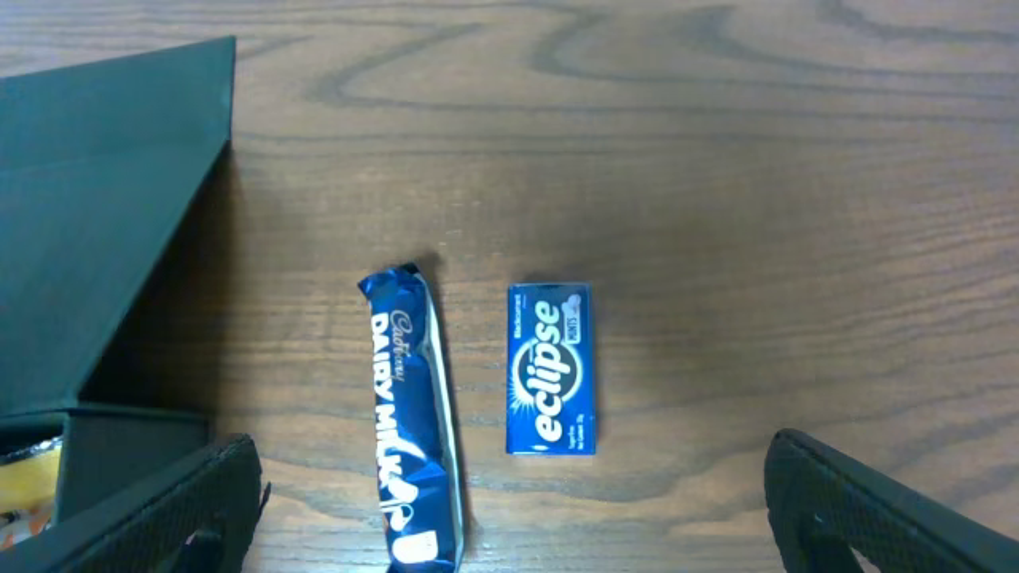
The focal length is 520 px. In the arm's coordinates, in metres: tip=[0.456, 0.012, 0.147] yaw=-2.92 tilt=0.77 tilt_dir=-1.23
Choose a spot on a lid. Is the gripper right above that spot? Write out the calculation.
Lid: pixel (115, 124)
Where the gripper would land: (541, 466)
Offset right in the picture ≈ -0.265 m
Offset up in the picture ≈ 0.200 m
Picture right, in the arm's axes = (cos(yaw), sin(yaw)) = (cos(-2.92), sin(-2.92)) = (-0.976, -0.220)
Picture up, in the arm's axes = (-sin(yaw), cos(yaw)) = (0.220, -0.976)
Move = offset right * picture right + offset up * picture up = -0.265 * (-0.976, -0.220) + 0.200 * (0.220, -0.976) = (0.303, -0.137) m
Goal = tip + move = (0.456, 0.012) + (0.303, -0.137) = (0.759, -0.125) m
Length of the move = sqrt(0.303^2 + (-0.137)^2) = 0.333 m
Lined up (within 0.02 m)? 0.333 >= 0.02, so no
